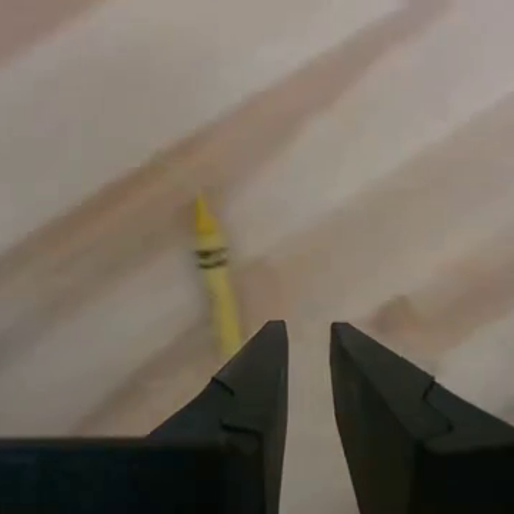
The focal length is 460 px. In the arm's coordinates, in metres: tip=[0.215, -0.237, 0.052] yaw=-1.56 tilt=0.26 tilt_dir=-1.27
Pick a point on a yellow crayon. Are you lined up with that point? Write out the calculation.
Yellow crayon: pixel (212, 244)
Where the gripper would land: (257, 273)
Error right in the picture: about -0.016 m
Error up in the picture: about 0.012 m
Picture right, in the arm's axes = (cos(yaw), sin(yaw)) = (cos(-1.56), sin(-1.56)) = (0.011, -1.000)
Picture up, in the arm's axes = (-sin(yaw), cos(yaw)) = (1.000, 0.011)
Move = error right * picture right + error up * picture up = -0.016 * (0.011, -1.000) + 0.012 * (1.000, 0.011) = (0.012, 0.016) m
Goal = tip + move = (0.215, -0.237) + (0.012, 0.016) = (0.227, -0.221) m
Distance to move = sqrt(0.012^2 + 0.016^2) = 0.02000 m
Lined up (within 0.02 m)? 0.02000 >= 0.02, so no
